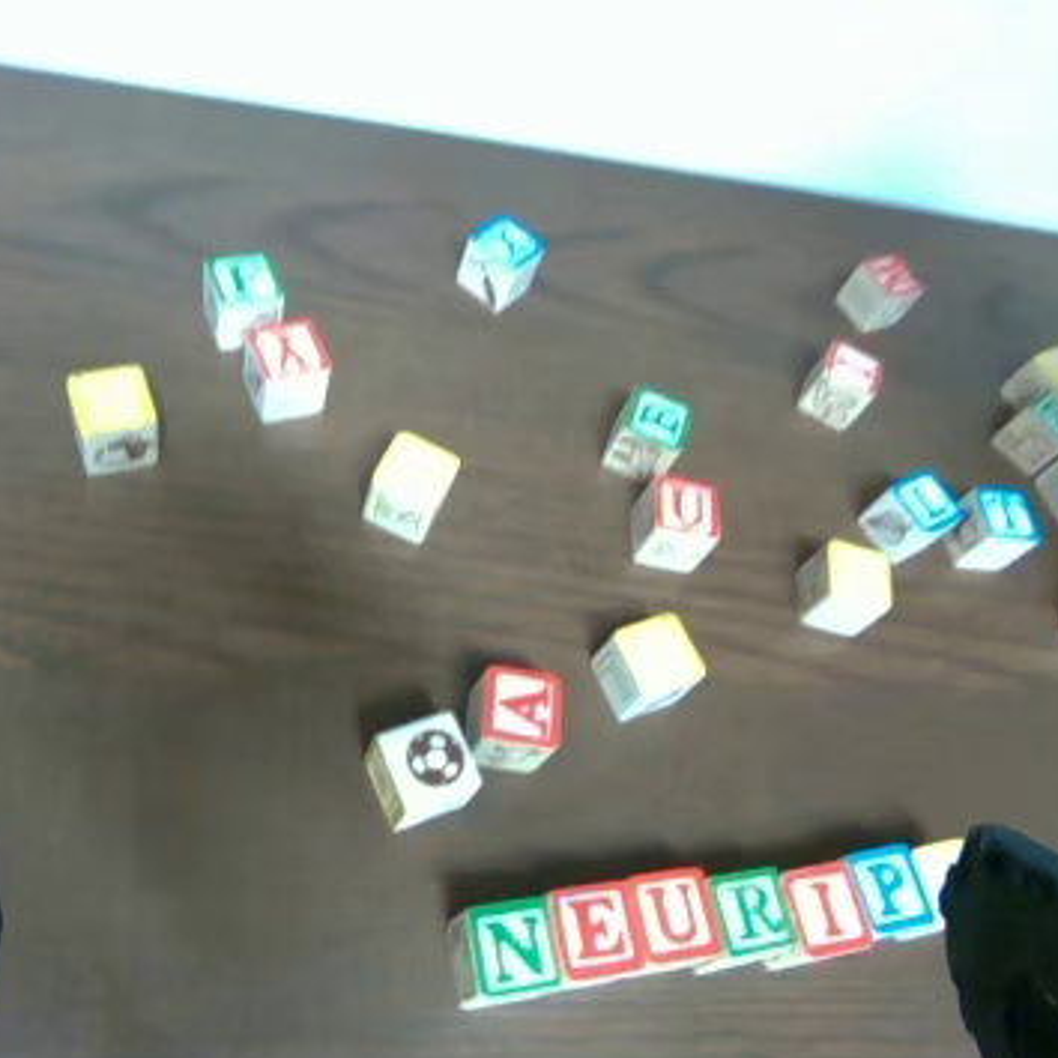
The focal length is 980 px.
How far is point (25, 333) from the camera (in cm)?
43.3
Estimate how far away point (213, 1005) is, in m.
0.317
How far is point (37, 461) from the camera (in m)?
0.402
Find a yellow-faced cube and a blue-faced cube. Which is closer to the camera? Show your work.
Yellow-faced cube: pixel (650, 667), depth ≈ 38.7 cm
Blue-faced cube: pixel (503, 252), depth ≈ 49.1 cm
Depths: 38.7 < 49.1
Closer to the camera: yellow-faced cube
